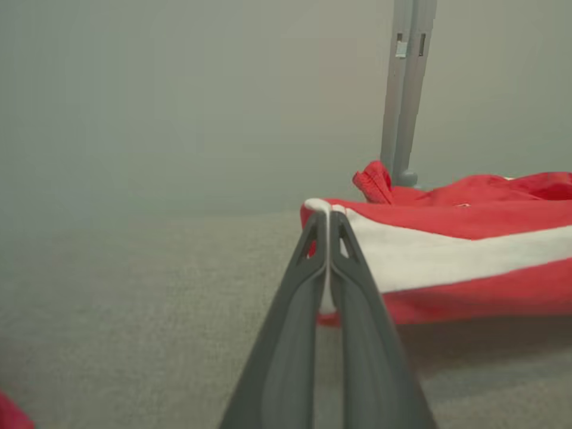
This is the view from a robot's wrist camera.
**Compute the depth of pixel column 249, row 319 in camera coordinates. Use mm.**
Around 201 mm.

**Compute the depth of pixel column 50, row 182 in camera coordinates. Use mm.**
Around 567 mm.

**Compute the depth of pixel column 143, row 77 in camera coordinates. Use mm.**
Around 465 mm.

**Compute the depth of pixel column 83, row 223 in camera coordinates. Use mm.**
Around 615 mm.

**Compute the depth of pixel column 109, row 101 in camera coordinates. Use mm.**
Around 485 mm.

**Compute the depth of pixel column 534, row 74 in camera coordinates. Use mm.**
Around 452 mm.

